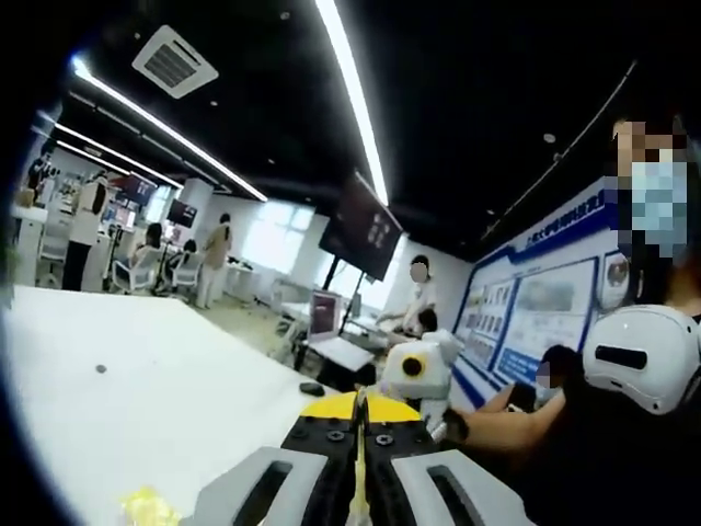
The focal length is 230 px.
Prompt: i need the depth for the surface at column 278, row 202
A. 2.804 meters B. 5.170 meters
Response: B.

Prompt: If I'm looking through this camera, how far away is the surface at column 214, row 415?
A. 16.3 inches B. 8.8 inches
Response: A.

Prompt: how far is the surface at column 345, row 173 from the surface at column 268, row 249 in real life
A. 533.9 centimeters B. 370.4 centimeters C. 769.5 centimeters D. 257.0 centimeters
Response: D.

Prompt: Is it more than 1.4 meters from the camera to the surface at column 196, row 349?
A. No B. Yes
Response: A.

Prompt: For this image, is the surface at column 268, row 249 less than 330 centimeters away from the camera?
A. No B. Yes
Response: A.

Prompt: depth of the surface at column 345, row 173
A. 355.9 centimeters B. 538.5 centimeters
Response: A.

